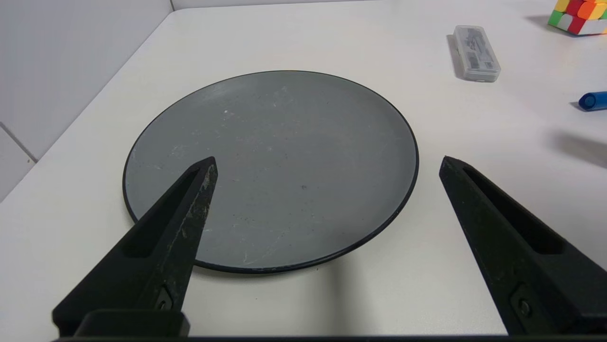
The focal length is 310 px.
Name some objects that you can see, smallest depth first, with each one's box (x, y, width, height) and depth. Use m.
1. round gray plate: [123, 71, 296, 202]; 0.243 m
2. blue pen: [578, 91, 29, 20]; 0.281 m
3. clear plastic case: [453, 25, 48, 57]; 0.343 m

